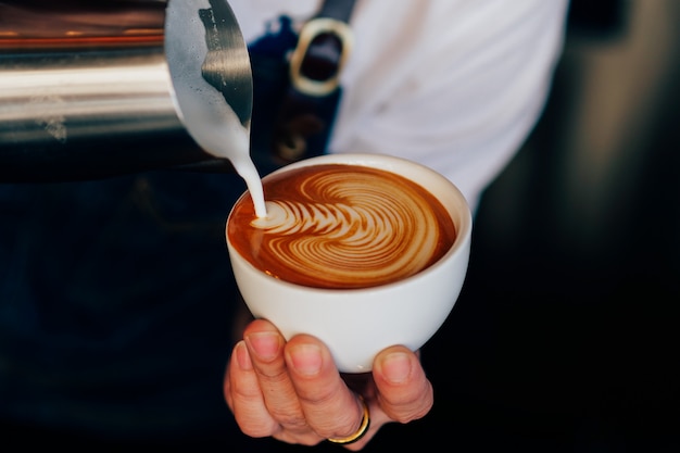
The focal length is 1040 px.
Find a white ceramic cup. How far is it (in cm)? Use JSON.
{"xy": [373, 304], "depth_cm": 39.8}
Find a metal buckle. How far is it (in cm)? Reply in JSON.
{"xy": [304, 47], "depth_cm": 57.5}
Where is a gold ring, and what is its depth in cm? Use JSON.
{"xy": [359, 430], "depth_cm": 49.1}
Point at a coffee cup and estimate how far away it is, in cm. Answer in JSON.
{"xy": [353, 252], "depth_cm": 43.9}
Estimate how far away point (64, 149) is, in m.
0.389
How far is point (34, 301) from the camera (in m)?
0.605
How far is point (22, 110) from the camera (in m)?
0.383
